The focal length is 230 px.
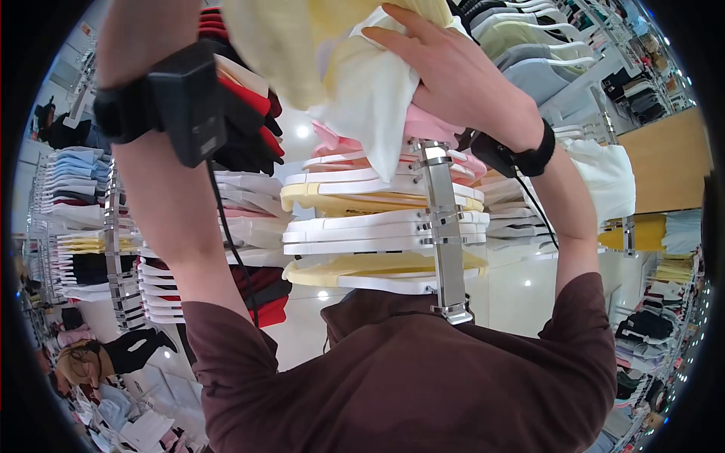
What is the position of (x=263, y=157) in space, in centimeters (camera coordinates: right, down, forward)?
(-37.7, -26.4, 76.0)

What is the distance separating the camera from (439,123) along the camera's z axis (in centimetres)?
21.3

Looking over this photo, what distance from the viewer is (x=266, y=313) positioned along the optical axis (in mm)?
564

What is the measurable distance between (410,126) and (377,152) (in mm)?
50

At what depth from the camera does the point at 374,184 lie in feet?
1.16

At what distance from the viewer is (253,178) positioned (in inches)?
20.04

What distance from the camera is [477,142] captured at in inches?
9.13

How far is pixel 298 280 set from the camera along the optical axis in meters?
0.42

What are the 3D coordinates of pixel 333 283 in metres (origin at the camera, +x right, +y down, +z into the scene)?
(-0.058, 0.092, 0.391)

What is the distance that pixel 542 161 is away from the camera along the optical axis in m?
0.18

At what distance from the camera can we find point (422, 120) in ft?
0.71

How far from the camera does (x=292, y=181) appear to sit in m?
0.44

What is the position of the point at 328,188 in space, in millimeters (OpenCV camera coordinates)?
(-66, -72, 396)

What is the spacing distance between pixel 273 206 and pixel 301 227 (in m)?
0.22

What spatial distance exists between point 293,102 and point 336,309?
0.53 m
